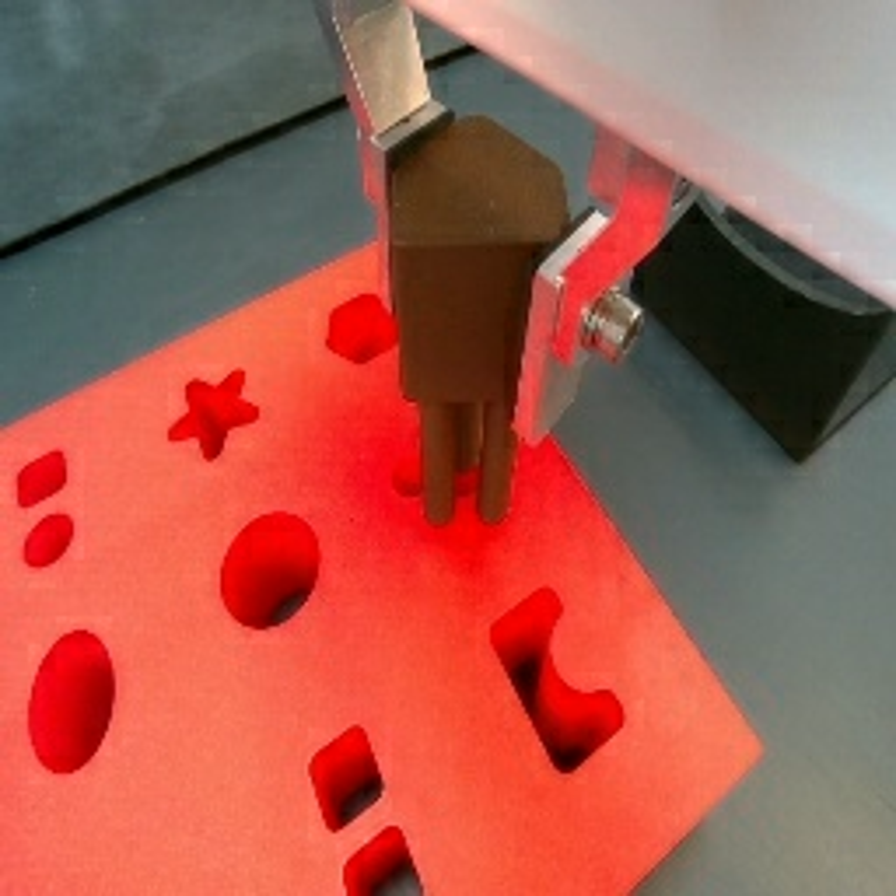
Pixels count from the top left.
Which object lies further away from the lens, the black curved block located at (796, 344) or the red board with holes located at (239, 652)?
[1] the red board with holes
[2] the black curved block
[2]
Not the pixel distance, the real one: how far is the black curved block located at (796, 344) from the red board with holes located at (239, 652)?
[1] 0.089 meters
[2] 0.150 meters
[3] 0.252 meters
[3]
